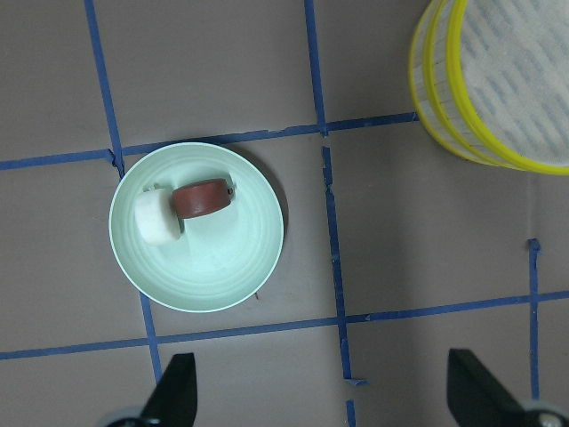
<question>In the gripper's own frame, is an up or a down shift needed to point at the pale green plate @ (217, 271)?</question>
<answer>Down</answer>
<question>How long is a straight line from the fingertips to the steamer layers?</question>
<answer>313 mm</answer>
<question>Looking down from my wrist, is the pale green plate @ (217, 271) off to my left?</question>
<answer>Yep</answer>
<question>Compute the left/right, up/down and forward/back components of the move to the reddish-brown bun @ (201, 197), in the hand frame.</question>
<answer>106 mm left, 45 mm up, 294 mm forward</answer>
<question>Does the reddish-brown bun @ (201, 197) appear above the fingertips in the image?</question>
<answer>Yep</answer>
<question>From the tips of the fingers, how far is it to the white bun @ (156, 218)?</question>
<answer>337 mm</answer>
